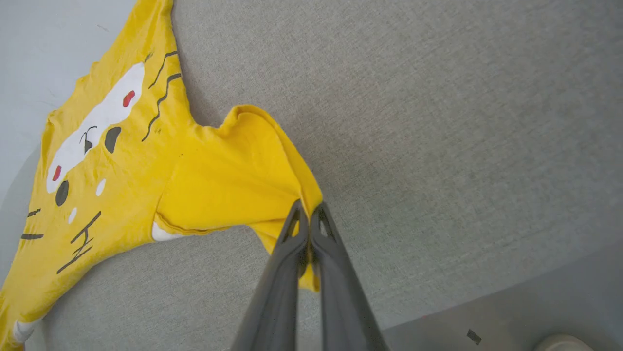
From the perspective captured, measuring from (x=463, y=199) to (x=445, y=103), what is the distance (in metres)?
0.055

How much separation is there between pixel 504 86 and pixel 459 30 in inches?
1.66

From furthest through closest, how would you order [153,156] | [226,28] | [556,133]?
[226,28] → [153,156] → [556,133]

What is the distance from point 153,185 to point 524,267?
26.0 cm

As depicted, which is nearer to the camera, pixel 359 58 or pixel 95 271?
pixel 359 58

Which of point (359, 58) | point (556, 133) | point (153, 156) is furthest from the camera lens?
point (153, 156)

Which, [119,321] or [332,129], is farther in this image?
[119,321]

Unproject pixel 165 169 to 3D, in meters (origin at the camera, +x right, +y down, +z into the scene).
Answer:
(-0.113, -0.004, 0.186)

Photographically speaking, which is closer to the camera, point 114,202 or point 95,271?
point 114,202

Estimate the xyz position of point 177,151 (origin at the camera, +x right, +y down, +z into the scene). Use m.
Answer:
(-0.101, -0.017, 0.182)

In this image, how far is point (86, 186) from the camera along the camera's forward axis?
25.0 centimetres

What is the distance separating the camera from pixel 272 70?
18.4cm

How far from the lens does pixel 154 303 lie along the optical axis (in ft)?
0.690

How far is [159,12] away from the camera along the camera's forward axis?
10.27 inches

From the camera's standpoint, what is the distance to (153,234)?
182mm

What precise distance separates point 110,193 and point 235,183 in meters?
0.156

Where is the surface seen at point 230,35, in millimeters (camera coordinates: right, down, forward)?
(-71, -124, 213)

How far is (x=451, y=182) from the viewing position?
5.22 inches

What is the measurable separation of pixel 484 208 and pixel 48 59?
801mm

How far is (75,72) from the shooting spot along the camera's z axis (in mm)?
531

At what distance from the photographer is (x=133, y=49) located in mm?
281

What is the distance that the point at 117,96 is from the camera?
0.872 feet

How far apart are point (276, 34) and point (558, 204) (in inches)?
8.40
